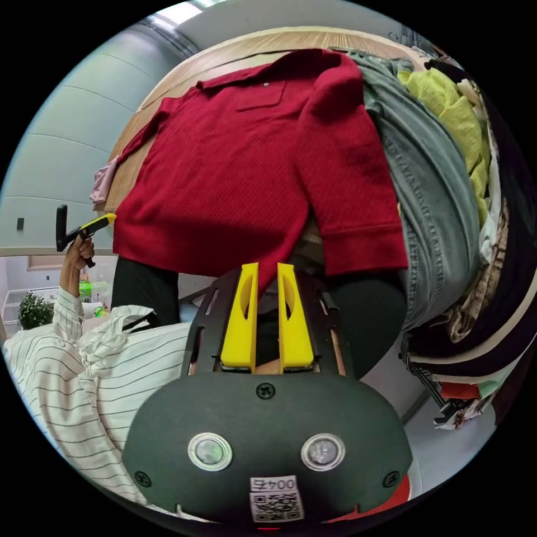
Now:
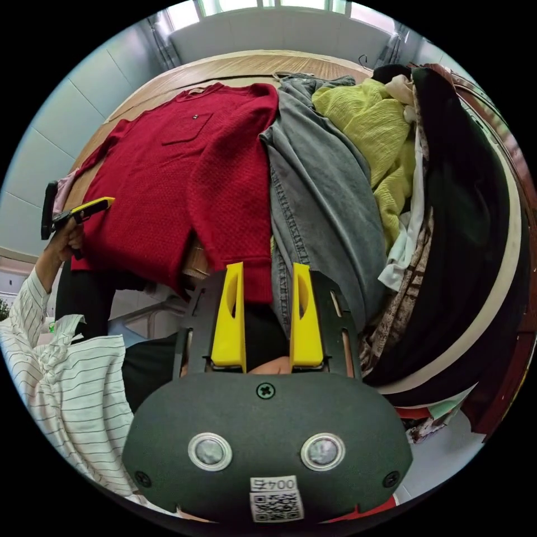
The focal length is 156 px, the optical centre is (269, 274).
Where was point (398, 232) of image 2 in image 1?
[486, 214]
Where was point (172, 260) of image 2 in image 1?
[293, 224]
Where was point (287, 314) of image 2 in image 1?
[416, 280]
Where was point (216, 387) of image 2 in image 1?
on the gripper
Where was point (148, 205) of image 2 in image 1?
[243, 168]
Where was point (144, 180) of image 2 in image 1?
[227, 144]
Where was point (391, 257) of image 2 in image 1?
[486, 234]
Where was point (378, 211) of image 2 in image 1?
[474, 194]
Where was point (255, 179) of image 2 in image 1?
[374, 148]
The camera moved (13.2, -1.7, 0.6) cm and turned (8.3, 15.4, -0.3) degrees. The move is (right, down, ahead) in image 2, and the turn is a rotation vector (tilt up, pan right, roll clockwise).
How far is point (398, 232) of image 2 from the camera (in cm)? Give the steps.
Match in image 1: (486, 214)
Lens distortion: too large to triangulate
Depth ≈ 16.0 cm
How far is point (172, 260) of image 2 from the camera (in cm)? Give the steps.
Match in image 1: (293, 224)
Lens distortion: too large to triangulate
Depth ≈ 23.2 cm
